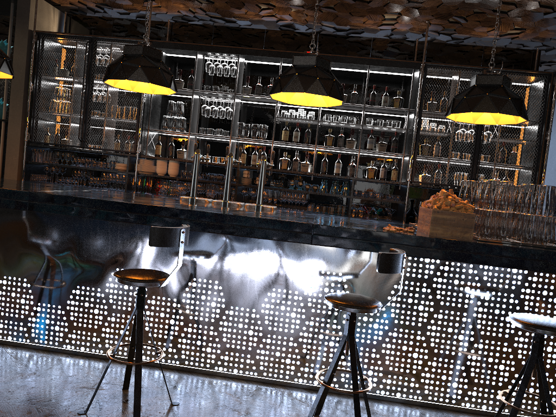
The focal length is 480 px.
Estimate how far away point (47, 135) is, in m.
6.748
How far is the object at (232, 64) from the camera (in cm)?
638.0
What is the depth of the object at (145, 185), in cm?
648.5
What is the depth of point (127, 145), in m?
6.658
